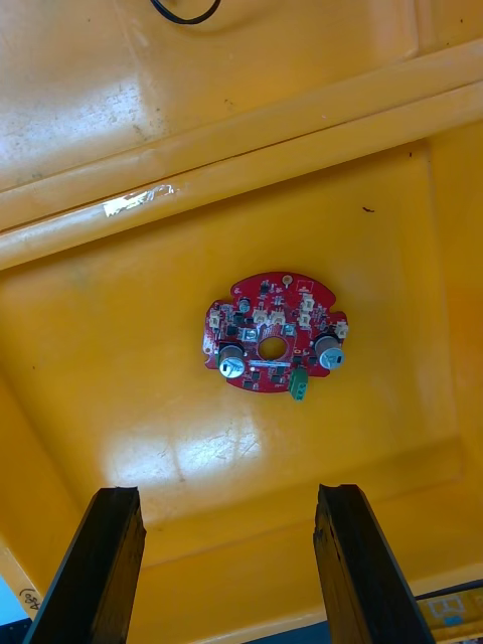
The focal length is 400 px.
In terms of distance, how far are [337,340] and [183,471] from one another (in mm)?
153

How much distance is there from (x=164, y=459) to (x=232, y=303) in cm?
13.6

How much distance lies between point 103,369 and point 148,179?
146 millimetres

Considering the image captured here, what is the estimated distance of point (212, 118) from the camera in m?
0.220

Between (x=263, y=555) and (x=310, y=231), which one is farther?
(x=263, y=555)

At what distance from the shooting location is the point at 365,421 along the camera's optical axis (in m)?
0.295

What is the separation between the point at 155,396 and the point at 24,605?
6.44 inches

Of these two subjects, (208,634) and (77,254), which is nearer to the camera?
(77,254)

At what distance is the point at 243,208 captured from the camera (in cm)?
23.6

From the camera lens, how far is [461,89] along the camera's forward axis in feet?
0.531

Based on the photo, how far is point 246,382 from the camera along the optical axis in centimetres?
27.0

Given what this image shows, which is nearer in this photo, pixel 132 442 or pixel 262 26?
pixel 262 26

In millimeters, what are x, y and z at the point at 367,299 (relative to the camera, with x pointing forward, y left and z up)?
(262, -90, 9)

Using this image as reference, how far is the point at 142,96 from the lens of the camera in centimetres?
21.4

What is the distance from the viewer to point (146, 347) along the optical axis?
263 millimetres

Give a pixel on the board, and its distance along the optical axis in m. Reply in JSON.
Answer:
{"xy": [273, 338], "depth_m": 0.257}

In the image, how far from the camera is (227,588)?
305 mm

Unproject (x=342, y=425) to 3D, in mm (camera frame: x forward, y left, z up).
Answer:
(295, -83, -84)
